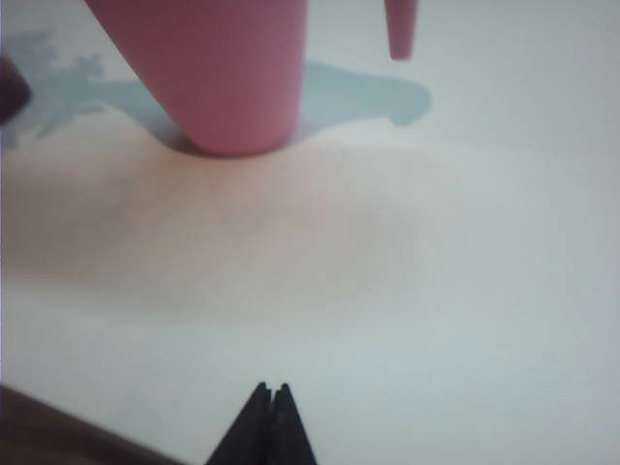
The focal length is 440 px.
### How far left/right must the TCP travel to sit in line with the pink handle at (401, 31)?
Maybe 53 millimeters right.

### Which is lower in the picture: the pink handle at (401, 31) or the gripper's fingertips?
The gripper's fingertips are lower in the picture.

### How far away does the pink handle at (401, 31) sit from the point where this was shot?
Estimated at 248 millimeters.

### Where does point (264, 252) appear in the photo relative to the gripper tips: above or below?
In the photo, point (264, 252) is above the gripper tips.

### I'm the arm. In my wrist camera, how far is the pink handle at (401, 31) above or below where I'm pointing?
Looks like 48 millimeters up.

